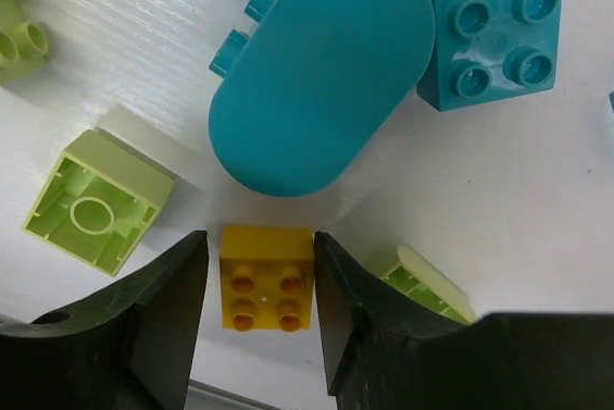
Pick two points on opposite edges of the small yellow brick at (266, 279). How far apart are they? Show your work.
True span ≈ 3.6 cm
Opposite edges: (266, 226), (266, 330)
Span in pixels = 330 − 226 = 104 px
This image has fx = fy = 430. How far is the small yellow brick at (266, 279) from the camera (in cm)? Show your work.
Depth = focal length × true span / span in pixels = 430 × 3.6 / 104 = 14.9 cm
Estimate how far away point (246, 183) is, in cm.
11.1
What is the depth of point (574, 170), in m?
0.14
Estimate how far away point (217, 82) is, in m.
0.13
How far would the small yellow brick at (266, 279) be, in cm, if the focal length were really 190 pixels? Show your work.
Depth = focal length × true span / span in pixels = 190 × 3.6 / 104 = 6.6 cm
